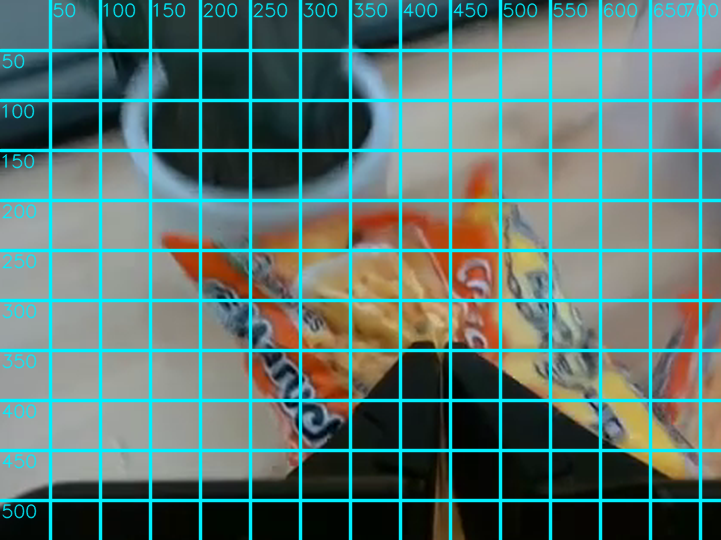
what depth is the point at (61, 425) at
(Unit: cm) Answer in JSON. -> {"answer_cm": 23.3}
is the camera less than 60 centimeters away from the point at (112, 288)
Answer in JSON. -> {"answer": true}
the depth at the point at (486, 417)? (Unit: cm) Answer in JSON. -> {"answer_cm": 7.4}
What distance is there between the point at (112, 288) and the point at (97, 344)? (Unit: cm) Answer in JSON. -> {"answer_cm": 3.0}
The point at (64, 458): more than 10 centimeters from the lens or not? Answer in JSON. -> {"answer": true}
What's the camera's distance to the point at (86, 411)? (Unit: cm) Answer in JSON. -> {"answer_cm": 23.7}
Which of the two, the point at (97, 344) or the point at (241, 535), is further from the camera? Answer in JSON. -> {"answer": "point at (97, 344)"}
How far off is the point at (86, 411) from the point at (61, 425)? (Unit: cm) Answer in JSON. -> {"answer_cm": 1.1}
